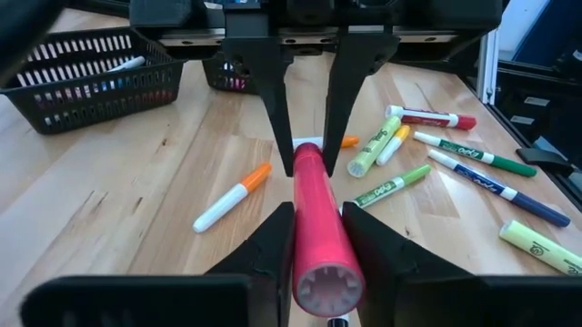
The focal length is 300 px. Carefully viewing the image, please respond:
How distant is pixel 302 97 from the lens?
0.386 meters

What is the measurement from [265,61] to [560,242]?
0.979 ft

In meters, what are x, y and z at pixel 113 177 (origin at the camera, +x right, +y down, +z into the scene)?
(-0.146, 0.009, 0.238)

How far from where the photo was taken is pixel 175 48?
177 millimetres

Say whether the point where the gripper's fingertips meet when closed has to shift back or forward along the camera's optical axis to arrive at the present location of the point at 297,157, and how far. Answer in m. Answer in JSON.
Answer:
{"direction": "forward", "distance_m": 0.051}

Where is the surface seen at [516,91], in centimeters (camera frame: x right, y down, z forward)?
(42.1, -14.2, 55.0)

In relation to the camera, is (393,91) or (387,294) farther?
(393,91)

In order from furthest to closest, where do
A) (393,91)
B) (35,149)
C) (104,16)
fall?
(104,16) > (393,91) > (35,149)

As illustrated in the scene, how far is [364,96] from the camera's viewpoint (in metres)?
0.417

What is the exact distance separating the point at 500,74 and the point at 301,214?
0.608 metres

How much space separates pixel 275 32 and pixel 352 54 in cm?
4.4

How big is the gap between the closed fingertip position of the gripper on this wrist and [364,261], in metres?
0.033

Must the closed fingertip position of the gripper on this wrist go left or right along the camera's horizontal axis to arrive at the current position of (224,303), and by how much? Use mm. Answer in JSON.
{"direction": "left", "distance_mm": 19}

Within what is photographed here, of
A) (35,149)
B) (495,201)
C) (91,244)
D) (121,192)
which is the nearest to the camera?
(91,244)

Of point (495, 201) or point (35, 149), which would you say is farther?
point (495, 201)

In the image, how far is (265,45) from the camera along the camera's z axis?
0.476 feet

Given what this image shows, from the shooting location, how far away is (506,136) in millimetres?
393

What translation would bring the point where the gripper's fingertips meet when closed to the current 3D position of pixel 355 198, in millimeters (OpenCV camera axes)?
(45, 9, 152)

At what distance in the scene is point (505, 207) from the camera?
0.928 ft

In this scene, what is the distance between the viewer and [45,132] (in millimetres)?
256

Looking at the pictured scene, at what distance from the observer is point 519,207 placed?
28.6 centimetres

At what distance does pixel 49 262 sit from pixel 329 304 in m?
0.193

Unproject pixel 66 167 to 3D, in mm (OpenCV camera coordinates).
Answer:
(-184, 1, 238)

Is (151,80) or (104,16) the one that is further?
(104,16)

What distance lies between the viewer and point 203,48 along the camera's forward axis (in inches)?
7.14

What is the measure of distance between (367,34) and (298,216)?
0.099m

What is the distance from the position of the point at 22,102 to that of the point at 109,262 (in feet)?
0.510
